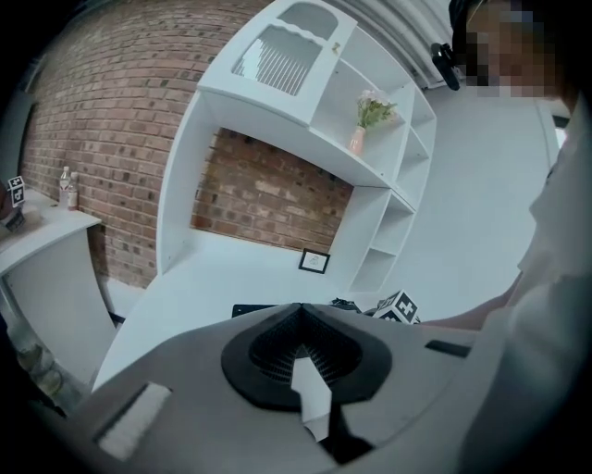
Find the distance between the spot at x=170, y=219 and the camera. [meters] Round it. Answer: 0.31
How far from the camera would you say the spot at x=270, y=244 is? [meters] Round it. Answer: 0.73
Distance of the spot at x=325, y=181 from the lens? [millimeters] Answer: 724
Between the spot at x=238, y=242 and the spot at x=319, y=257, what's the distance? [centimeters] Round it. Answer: 42
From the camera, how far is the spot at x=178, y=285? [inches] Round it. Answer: 12
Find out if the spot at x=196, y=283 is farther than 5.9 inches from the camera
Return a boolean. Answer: True
